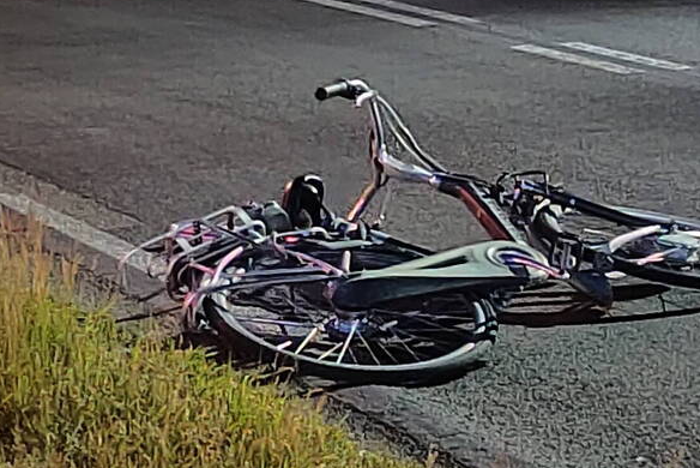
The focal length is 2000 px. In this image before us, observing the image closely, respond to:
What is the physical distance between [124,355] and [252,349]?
615mm

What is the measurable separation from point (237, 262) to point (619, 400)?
1217 mm

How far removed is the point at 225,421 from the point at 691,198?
3.61 m

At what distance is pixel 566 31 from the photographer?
456 inches

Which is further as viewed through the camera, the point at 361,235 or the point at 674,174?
the point at 674,174

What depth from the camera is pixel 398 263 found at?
6062 mm

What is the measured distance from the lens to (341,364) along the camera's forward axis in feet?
18.8

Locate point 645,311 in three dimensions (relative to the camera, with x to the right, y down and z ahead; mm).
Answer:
(943, 247, 6367)

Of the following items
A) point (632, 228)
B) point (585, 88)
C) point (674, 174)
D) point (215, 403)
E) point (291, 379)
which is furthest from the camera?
point (585, 88)

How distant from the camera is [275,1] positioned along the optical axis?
498 inches

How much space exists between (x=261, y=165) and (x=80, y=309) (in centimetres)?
251

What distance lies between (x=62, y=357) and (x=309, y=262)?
107cm

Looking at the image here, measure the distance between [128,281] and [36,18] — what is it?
5.81 metres

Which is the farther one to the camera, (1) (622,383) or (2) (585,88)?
(2) (585,88)

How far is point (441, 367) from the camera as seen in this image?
18.8 feet

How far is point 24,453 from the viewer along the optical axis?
14.7 feet

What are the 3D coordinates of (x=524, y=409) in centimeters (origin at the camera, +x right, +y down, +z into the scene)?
(48, 48, 550)

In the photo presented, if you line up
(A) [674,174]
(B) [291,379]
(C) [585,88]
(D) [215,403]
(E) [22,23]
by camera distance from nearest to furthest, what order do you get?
1. (D) [215,403]
2. (B) [291,379]
3. (A) [674,174]
4. (C) [585,88]
5. (E) [22,23]

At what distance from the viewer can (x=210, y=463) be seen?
4242mm

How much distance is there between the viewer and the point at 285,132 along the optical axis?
352 inches

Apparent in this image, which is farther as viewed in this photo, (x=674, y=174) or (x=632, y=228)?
(x=674, y=174)

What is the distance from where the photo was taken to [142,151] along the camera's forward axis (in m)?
8.59

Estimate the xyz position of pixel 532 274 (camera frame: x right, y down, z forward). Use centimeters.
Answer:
(57, 13, 622)
